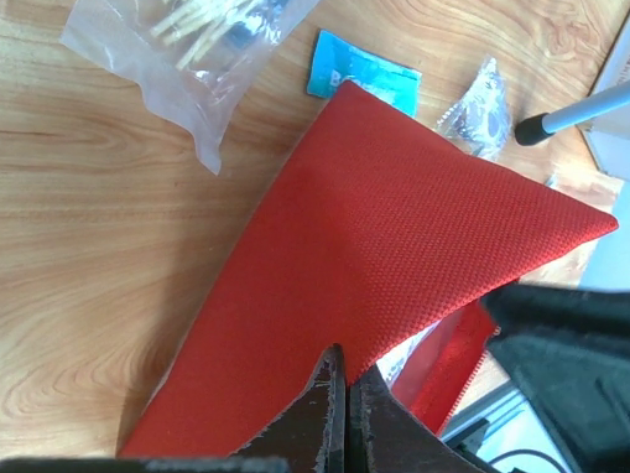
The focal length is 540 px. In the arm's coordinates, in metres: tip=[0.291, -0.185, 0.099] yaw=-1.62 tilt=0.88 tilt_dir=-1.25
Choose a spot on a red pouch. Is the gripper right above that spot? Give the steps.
Red pouch: at (375, 242)
Spot straight below the gripper: (294, 326)
Error right in the image ≈ 0.018 m
Error up in the image ≈ 0.027 m
Image right, in the arm's axes = (cos(yaw), sin(yaw)) = (cos(-1.62), sin(-1.62)) = (-0.049, -0.999)
Image up, in the arm's axes = (-sin(yaw), cos(yaw)) = (0.999, -0.049)
Move = error right × image right + error up × image up = 0.018 × (-0.049, -0.999) + 0.027 × (0.999, -0.049) = (0.026, -0.019) m
Target = tip + move = (0.291, -0.185) + (0.026, -0.019) = (0.317, -0.204) m
Distance to move = √(0.026² + (-0.019)²) = 0.032 m
Lined up (within 0.02 m)? 0.032 ≥ 0.02, so no
